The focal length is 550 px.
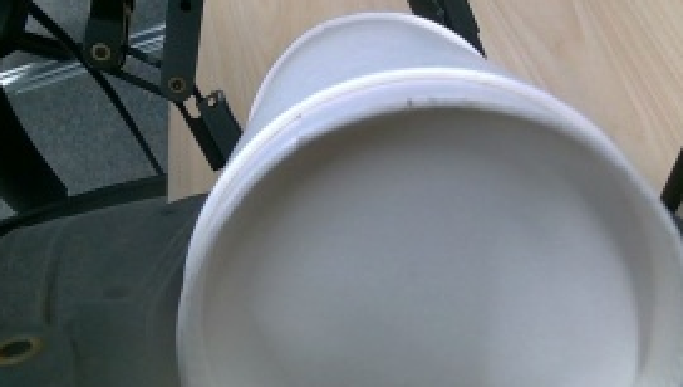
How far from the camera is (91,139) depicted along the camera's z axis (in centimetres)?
130.0

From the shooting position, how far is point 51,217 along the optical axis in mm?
521

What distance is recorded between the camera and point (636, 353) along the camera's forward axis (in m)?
0.072

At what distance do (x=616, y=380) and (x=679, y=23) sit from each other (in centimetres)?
30.7

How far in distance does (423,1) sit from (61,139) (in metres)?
1.344

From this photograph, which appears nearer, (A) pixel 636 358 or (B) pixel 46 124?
(A) pixel 636 358

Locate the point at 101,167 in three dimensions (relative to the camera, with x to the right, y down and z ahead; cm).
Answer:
(-54.2, -5.9, 124.6)

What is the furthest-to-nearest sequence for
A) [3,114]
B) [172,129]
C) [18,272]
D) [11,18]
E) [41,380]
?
[3,114] → [11,18] → [18,272] → [172,129] → [41,380]

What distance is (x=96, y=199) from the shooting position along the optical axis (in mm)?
517

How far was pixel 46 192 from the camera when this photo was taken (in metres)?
0.569

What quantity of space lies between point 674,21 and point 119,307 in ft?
1.133

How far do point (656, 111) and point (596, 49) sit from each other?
5.3 cm

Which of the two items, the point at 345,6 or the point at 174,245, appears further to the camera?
the point at 345,6

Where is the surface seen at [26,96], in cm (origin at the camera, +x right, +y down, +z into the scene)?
(-82.2, -25.2, 143.8)

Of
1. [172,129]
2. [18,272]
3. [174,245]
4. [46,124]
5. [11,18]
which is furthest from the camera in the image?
[46,124]

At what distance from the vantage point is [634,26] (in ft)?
1.026

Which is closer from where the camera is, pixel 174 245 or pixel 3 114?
pixel 174 245

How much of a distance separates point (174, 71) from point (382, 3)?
24.1 cm

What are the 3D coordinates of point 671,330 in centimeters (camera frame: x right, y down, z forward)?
(4.3, 1.8, 6.9)

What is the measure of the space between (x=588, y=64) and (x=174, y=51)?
242 millimetres

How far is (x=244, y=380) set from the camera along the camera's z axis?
0.073 meters

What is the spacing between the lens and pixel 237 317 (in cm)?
7.0

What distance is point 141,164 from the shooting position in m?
1.224
